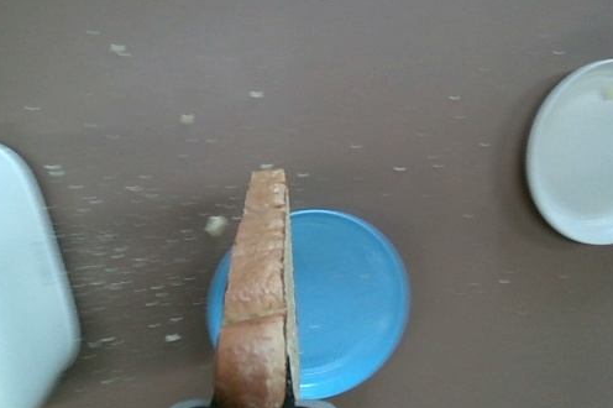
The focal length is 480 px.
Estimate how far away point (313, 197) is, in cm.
47.8
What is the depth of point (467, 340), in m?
0.534
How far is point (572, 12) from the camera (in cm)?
49.5
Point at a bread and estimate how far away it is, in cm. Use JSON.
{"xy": [257, 339], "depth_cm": 12.5}
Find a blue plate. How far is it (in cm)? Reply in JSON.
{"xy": [351, 280], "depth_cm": 49.2}
